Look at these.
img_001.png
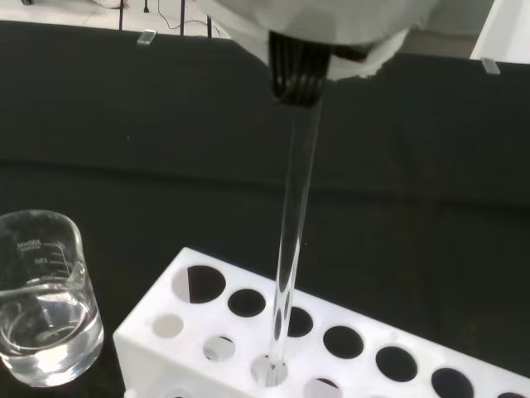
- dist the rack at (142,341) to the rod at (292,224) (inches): 4.6
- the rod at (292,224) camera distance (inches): 7.8
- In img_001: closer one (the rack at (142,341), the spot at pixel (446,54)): rack at (142,341)
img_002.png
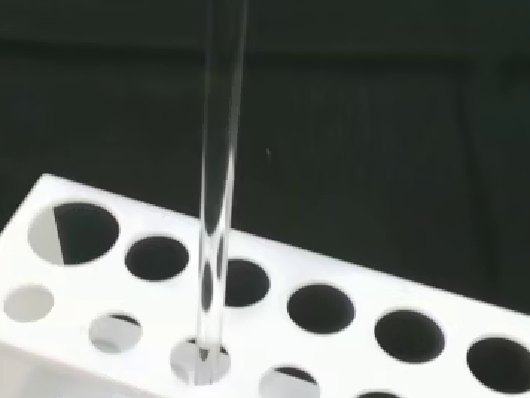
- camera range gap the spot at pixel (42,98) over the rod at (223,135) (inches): 10.2
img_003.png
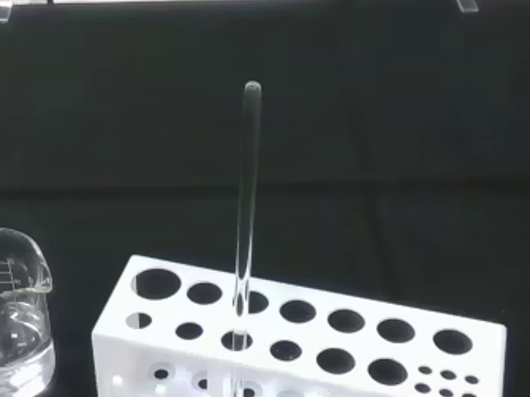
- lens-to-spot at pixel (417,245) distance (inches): 29.4
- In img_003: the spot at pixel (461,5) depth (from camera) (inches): 41.6
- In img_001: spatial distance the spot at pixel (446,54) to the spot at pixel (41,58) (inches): 72.6
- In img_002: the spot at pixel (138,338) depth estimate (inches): 11.4
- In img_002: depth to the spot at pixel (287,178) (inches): 17.5
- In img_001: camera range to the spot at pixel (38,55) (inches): 26.8
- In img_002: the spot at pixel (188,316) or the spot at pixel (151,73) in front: spot at pixel (188,316)
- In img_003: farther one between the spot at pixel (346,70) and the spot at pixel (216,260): spot at pixel (346,70)
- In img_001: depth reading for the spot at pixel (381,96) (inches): 25.4
